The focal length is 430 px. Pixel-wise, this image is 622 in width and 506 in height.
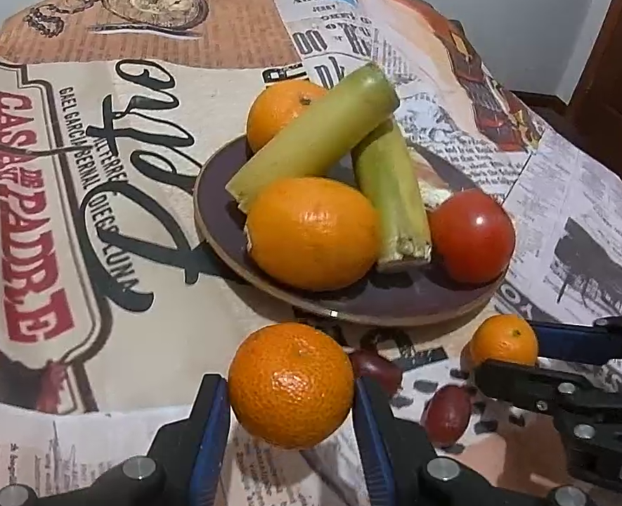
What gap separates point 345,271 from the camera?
0.628ft

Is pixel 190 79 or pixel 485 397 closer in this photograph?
pixel 485 397

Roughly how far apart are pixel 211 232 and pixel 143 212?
55 millimetres

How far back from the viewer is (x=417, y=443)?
8.7 cm

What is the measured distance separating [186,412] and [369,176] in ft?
0.505

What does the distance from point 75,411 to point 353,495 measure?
124 mm

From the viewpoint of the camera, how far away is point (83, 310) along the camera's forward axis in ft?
0.634

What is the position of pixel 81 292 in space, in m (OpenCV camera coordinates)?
(-0.117, 0.019, 0.199)

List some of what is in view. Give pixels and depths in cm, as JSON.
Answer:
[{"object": "crowded dark round plate", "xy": [223, 238], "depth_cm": 21.6}]

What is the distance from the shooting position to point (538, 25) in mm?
1577

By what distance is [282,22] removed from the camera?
466mm

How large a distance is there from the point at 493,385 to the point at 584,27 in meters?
2.298

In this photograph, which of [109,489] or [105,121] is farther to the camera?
[105,121]

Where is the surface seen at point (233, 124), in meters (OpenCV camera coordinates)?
(-0.062, -0.105, 0.336)

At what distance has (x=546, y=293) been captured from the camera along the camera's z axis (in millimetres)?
258

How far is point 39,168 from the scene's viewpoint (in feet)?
0.872

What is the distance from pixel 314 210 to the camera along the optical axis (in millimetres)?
188

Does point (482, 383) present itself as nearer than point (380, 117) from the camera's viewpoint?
Yes
